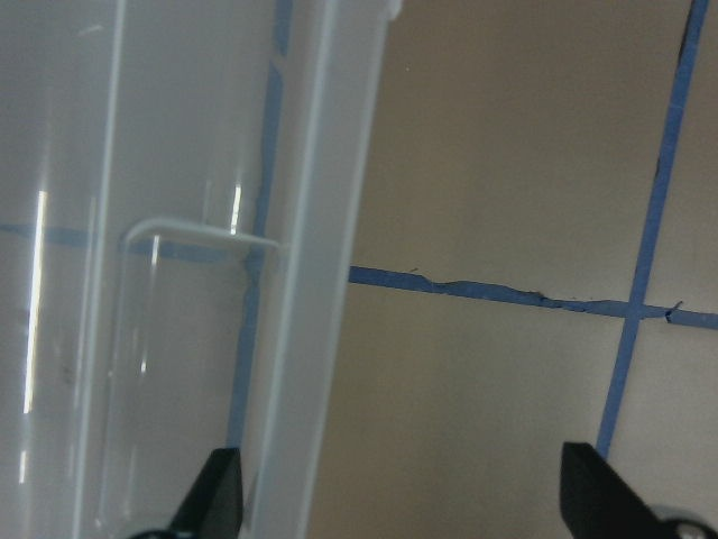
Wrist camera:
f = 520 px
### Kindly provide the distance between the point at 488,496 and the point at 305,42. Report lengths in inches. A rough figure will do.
12 in

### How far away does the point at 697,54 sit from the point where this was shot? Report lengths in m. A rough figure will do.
0.30 m

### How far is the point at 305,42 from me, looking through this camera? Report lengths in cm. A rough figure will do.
29 cm

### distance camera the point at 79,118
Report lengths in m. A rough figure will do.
0.29 m

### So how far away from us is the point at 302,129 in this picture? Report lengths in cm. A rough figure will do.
30 cm

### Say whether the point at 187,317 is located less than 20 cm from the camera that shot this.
No

